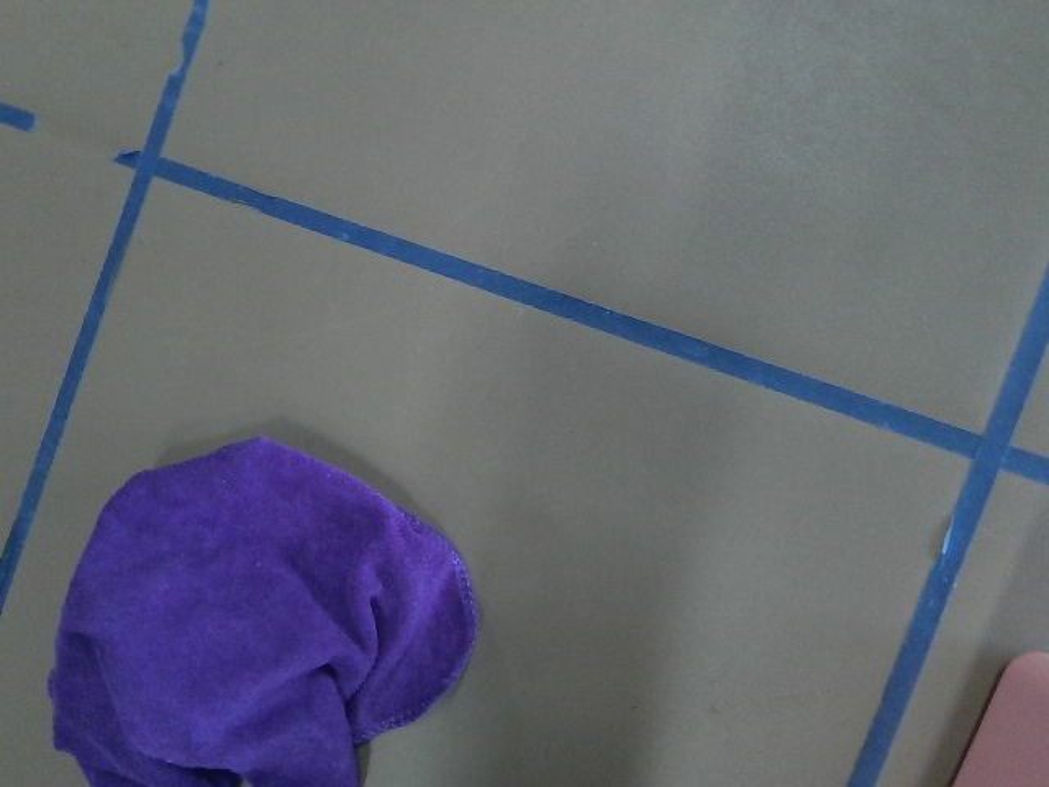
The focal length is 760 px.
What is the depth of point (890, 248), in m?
0.305
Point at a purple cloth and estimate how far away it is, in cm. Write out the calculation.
Pixel: (264, 615)
Edges: (64, 612), (474, 612)
Size in the image = 474 − 64 = 410 px
Actual size ≈ 17.0 cm
Depth = focal length × actual size / size in the image = 760 × 17.0 / 410 = 31.5 cm
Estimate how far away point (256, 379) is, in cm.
35.8
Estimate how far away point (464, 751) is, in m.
0.337
